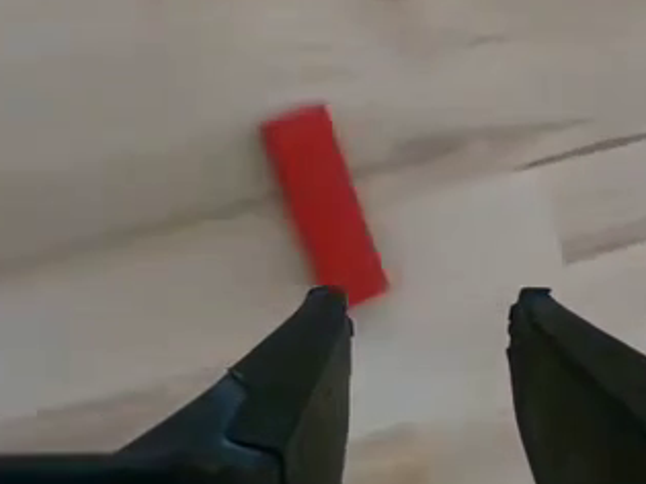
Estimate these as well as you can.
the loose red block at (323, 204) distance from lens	24.4 cm
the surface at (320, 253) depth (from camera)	24.6 cm
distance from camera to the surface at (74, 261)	24.9 cm
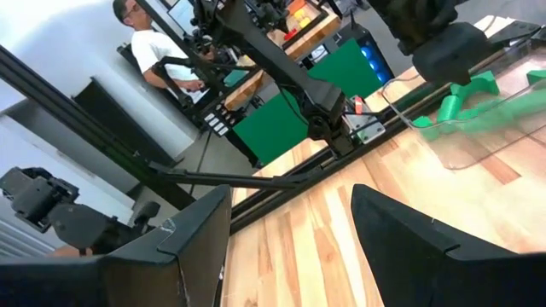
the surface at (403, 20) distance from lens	32.4 cm
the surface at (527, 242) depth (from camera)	30.2 cm
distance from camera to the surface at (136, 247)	6.0 cm
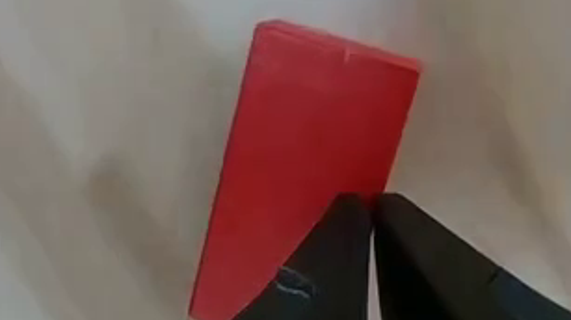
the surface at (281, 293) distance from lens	7.0 cm
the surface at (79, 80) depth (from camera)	12.6 cm
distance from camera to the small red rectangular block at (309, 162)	10.6 cm
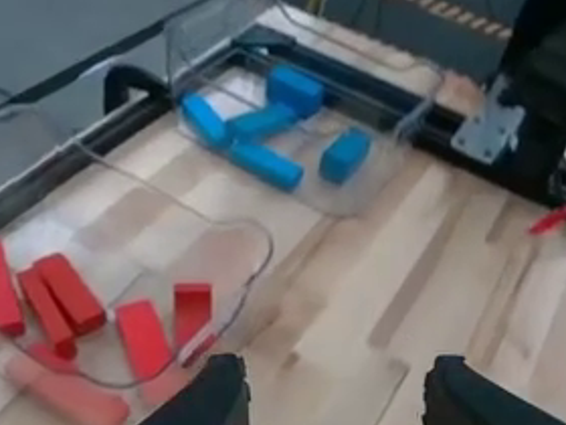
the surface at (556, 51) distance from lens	62.6 cm
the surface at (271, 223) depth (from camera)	62.5 cm
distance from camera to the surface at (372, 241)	62.6 cm
